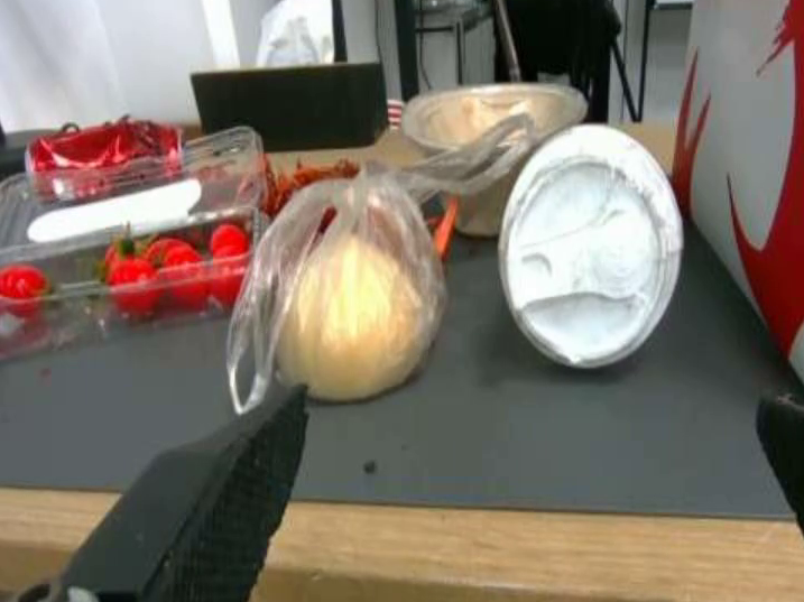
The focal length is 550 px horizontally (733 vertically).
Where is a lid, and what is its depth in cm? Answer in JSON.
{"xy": [592, 230], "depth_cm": 25.2}
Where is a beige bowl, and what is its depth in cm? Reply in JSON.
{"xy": [443, 121], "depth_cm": 49.6}
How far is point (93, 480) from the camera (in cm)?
24.3
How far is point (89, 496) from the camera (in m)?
0.24
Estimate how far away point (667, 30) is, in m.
2.40
